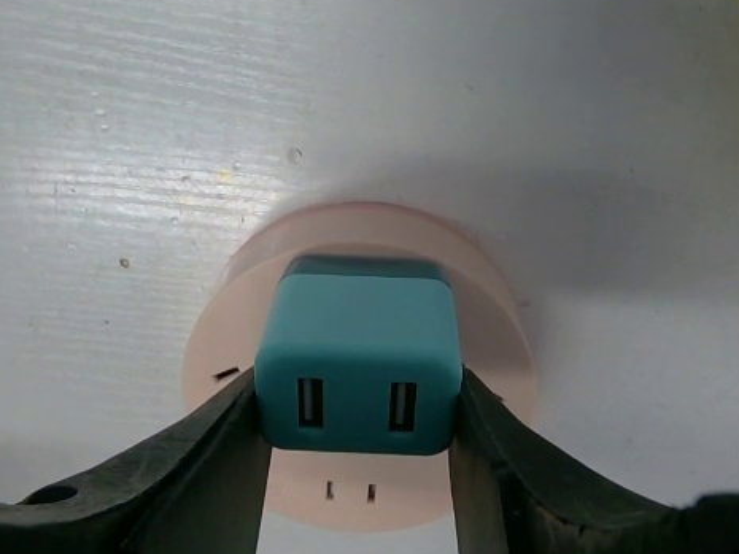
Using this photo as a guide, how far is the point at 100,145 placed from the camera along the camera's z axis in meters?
0.172

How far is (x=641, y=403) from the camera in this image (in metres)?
0.203

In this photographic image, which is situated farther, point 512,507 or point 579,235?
point 579,235

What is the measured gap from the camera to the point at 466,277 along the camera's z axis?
160 millimetres

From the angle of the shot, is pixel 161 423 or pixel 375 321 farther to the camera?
pixel 161 423

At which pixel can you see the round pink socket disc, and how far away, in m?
(496, 323), 0.163 m

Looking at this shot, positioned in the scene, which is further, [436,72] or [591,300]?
[591,300]

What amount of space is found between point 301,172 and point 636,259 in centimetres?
10.0

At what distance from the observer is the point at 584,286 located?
185mm

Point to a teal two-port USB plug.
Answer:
[358, 354]

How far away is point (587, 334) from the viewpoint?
192 millimetres

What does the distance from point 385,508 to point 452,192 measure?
0.098m

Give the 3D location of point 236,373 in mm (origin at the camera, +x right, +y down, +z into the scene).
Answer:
(-36, 27, 171)

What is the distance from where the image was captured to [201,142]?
0.171m

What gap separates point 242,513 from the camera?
114 millimetres

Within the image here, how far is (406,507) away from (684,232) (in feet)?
0.379

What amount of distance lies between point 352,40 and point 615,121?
0.072 metres

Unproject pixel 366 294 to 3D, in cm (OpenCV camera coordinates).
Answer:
(-0.1, 0.4, 13.8)

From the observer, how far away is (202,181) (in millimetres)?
176
